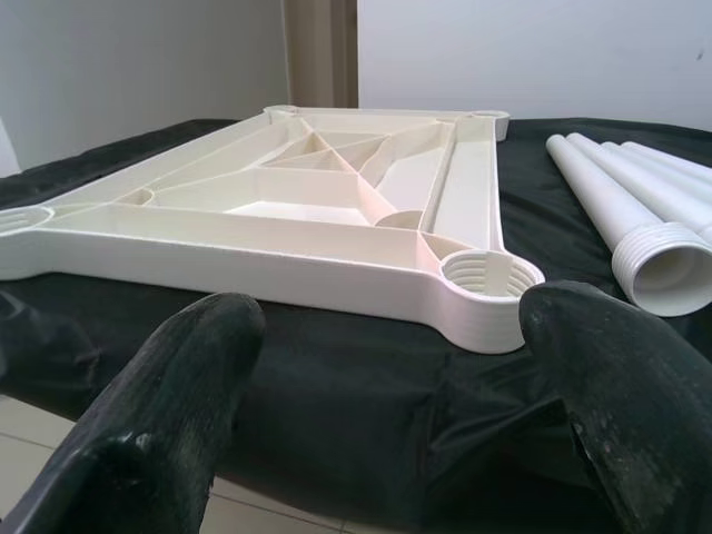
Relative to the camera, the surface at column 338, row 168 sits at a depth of 44.2 cm.
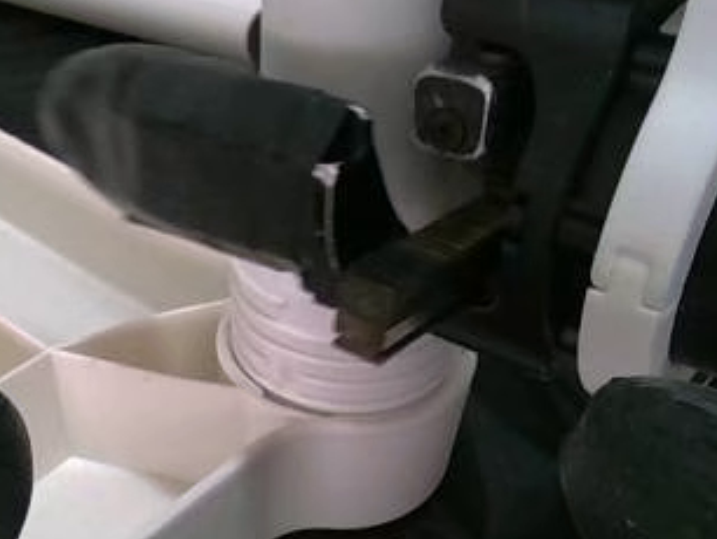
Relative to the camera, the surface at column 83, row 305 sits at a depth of 23.7 cm.
